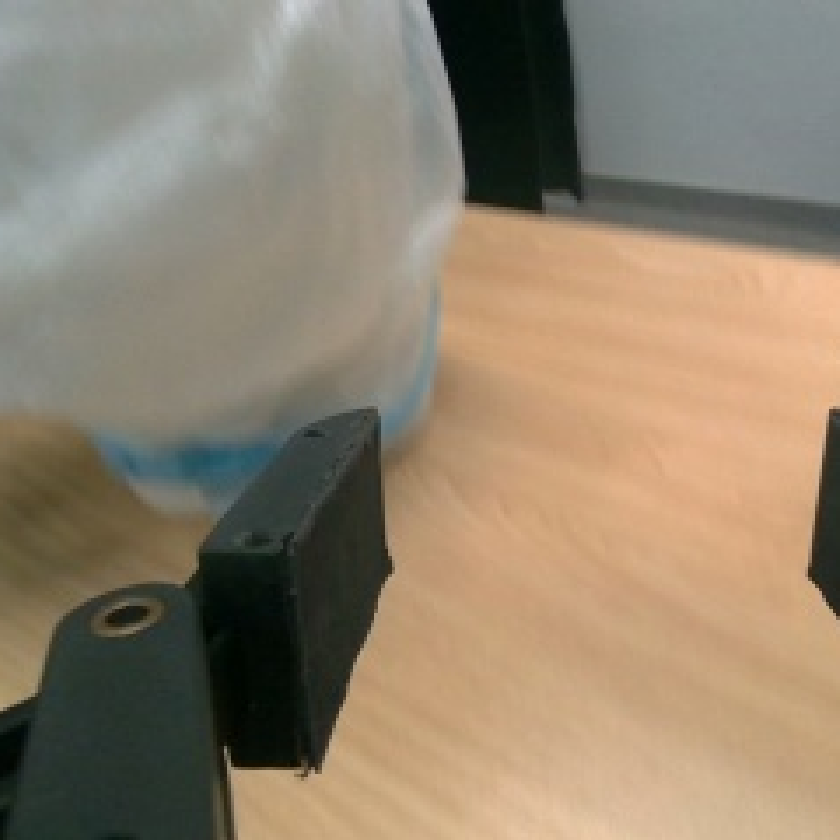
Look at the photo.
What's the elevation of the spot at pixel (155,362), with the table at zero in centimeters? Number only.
10.8

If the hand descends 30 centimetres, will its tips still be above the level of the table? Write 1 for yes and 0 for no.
0

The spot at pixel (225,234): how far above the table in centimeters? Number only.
15.0

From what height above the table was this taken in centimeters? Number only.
24.5

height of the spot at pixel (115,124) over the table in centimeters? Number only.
18.9

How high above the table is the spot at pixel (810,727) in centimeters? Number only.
0.0

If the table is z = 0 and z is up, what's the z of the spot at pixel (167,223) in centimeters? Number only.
15.9

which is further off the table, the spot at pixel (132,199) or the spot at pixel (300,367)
spot at pixel (132,199)

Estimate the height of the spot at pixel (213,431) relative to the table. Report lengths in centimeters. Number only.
6.2

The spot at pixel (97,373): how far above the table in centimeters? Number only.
11.2

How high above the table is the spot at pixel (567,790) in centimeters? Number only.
0.0

